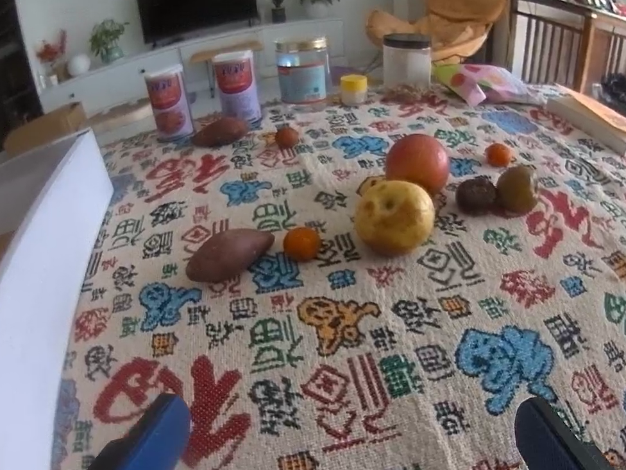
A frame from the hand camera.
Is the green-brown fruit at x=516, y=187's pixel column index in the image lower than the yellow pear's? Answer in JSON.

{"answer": "no"}

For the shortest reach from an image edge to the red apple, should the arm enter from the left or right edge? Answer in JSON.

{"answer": "right"}

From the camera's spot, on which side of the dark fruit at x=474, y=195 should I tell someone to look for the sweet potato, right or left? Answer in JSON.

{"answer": "left"}

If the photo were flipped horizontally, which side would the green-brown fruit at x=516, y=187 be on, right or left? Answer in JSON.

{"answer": "left"}

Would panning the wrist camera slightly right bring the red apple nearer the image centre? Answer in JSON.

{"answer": "yes"}

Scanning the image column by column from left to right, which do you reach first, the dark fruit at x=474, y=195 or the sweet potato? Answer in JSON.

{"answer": "the sweet potato"}

